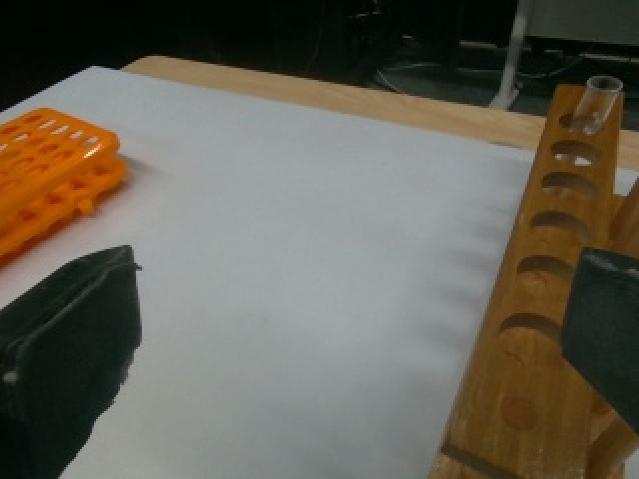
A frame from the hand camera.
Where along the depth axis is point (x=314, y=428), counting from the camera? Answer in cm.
I'd estimate 21.4 cm.
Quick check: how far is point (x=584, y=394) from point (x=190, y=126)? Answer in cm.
The distance is about 41.3 cm.
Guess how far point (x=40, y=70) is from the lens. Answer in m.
1.020 m from the camera.
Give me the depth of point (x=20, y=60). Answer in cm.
96.9 cm or so.
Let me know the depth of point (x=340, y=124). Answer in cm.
About 42.1 cm from the camera.
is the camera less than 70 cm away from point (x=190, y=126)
yes
